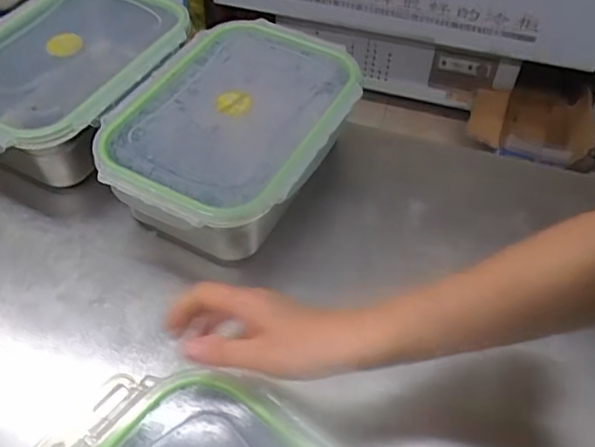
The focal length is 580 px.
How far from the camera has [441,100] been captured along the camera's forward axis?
2.175m

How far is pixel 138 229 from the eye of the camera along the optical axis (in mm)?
647

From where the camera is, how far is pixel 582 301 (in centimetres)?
38.7

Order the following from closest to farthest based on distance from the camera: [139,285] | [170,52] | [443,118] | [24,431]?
1. [24,431]
2. [139,285]
3. [170,52]
4. [443,118]

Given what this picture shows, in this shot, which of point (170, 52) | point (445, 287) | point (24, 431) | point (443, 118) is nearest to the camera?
point (445, 287)

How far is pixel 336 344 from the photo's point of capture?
0.394 meters

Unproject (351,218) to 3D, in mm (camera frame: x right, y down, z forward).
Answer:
(61, -5, 656)

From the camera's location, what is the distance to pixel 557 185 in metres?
0.651

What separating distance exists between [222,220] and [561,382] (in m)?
0.340

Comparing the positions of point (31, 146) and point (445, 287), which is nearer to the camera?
point (445, 287)

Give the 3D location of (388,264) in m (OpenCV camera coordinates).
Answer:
(0.096, 0.044, 0.612)

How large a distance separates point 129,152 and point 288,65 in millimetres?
212

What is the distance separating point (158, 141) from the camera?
588 millimetres

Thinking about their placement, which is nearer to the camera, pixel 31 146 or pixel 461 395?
pixel 461 395

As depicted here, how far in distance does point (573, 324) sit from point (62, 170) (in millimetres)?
549

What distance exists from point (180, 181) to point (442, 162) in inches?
11.98

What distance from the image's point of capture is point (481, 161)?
658 mm

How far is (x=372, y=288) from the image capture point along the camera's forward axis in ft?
1.994

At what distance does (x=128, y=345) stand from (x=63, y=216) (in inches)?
8.15

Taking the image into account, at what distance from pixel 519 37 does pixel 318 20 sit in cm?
71.0

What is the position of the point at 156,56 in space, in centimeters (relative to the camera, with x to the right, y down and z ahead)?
(-16.7, -19.8, 68.8)

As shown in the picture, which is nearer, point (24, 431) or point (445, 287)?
point (445, 287)

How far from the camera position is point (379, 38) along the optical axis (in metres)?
2.071
